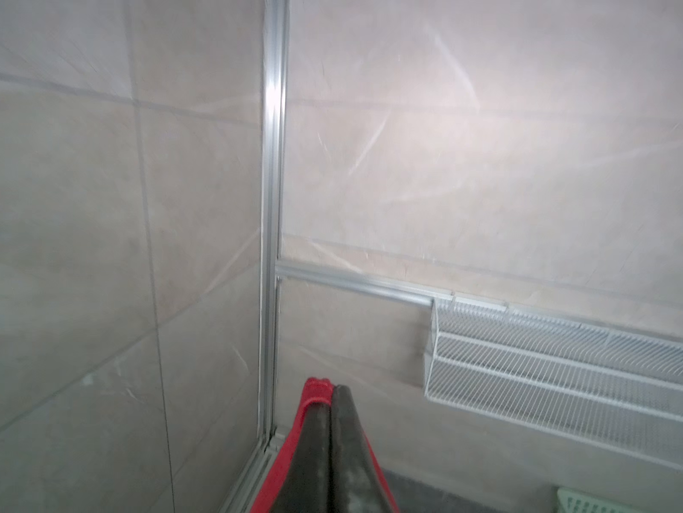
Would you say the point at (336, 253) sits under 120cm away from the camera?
yes
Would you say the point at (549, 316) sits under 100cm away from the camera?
yes
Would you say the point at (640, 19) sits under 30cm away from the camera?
no
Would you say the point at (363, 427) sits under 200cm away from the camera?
yes
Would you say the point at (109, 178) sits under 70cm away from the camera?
yes
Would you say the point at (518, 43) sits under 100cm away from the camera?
yes
